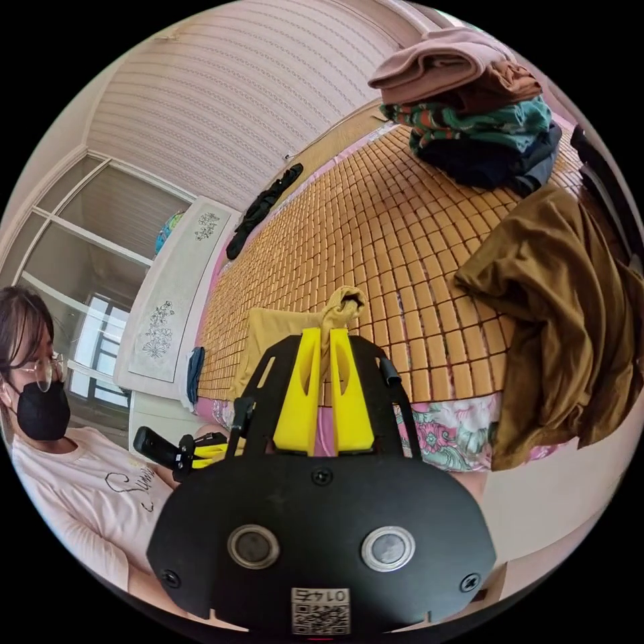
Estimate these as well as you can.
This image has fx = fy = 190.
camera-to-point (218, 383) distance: 710 mm
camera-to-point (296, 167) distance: 970 mm
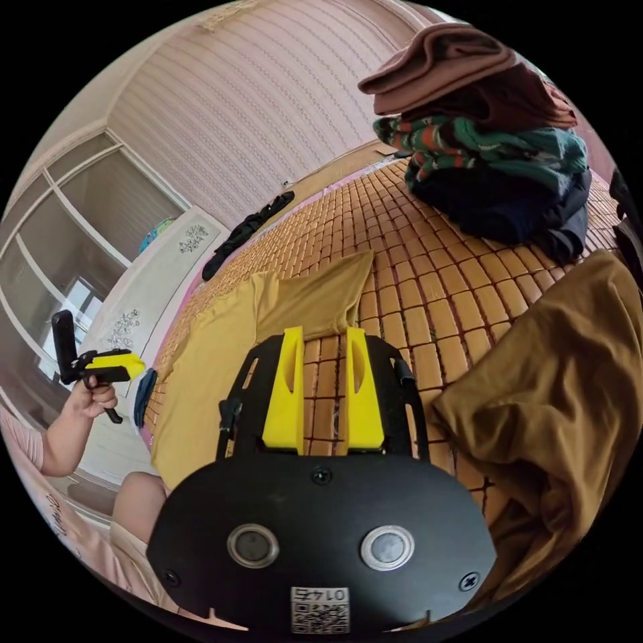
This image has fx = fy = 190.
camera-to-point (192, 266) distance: 1475 mm
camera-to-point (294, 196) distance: 1004 mm
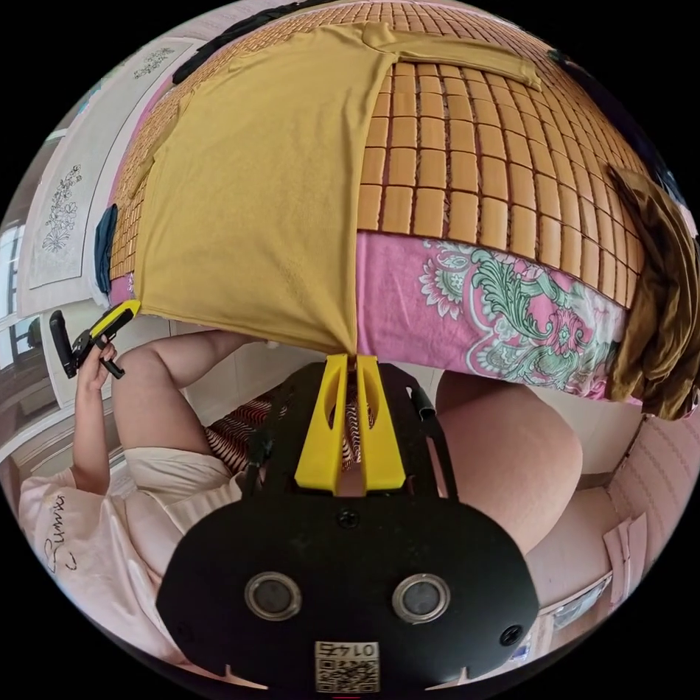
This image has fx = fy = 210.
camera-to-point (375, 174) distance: 143 mm
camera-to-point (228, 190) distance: 182 mm
